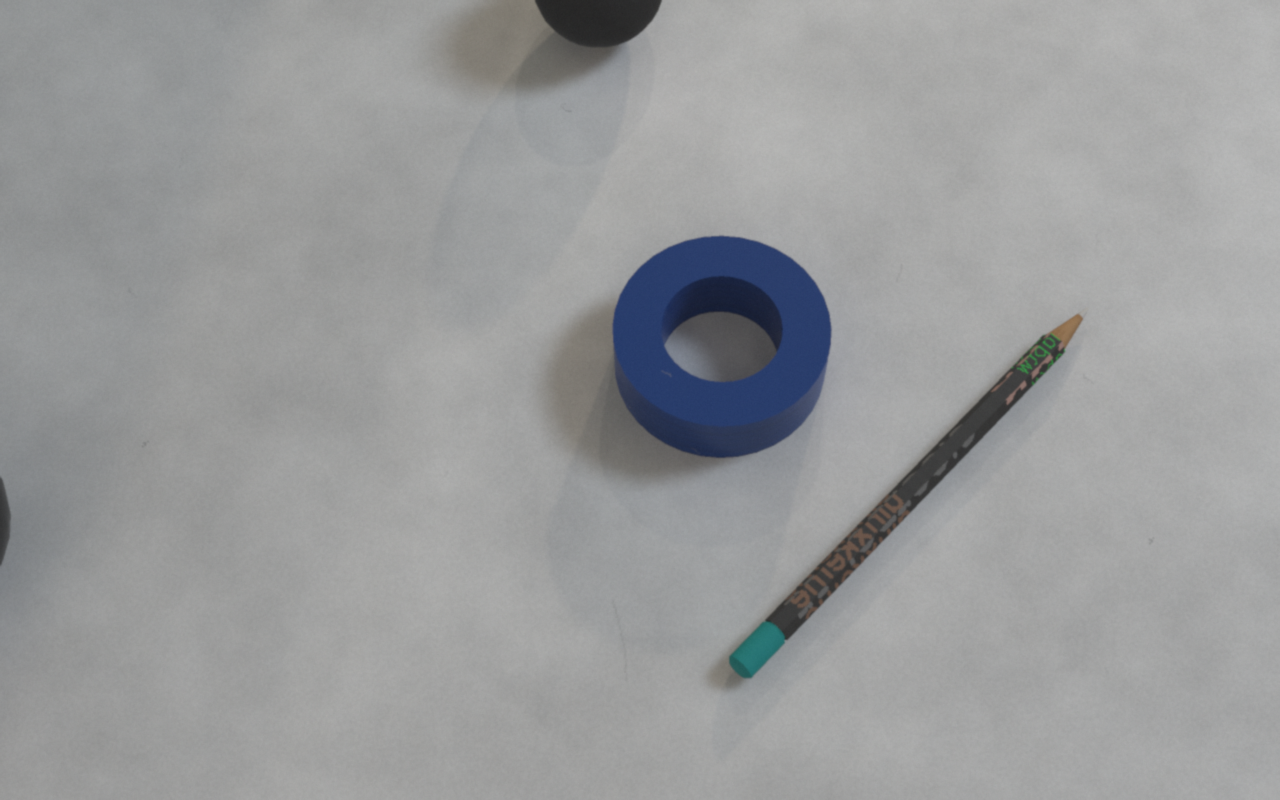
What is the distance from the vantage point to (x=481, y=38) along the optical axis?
0.491 metres

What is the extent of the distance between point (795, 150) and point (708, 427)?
10.4 cm

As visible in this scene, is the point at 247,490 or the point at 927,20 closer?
the point at 247,490

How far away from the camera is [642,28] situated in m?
0.474

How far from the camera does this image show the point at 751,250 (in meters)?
0.433

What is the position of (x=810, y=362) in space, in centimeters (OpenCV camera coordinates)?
(4.4, -1.0, 41.7)

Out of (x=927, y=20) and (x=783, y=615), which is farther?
(x=927, y=20)

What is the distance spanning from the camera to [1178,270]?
450mm

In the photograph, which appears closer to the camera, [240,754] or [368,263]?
[240,754]

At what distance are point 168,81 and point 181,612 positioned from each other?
0.171 metres

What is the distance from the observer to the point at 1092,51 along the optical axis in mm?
486

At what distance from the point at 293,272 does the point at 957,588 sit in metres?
0.203

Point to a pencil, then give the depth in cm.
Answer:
(900, 501), 41.1 cm

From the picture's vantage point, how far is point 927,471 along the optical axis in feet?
1.362

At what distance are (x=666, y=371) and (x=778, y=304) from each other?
0.118ft

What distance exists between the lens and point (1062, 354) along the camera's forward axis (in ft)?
1.424

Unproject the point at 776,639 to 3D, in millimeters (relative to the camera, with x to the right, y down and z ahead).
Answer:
(34, 59, 395)

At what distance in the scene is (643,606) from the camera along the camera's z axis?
407 millimetres
